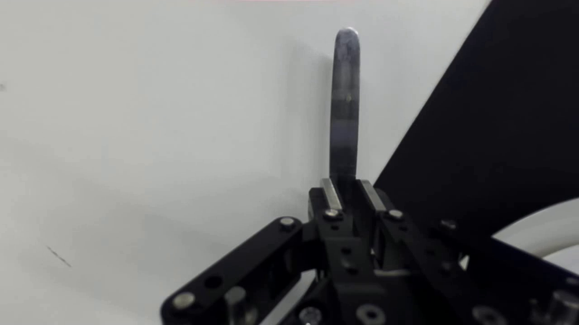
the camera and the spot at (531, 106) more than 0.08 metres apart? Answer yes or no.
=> Yes
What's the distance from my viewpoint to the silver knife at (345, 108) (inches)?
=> About 6 inches
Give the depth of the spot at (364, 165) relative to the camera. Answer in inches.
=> About 8 inches
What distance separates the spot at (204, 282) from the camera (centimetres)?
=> About 9 centimetres
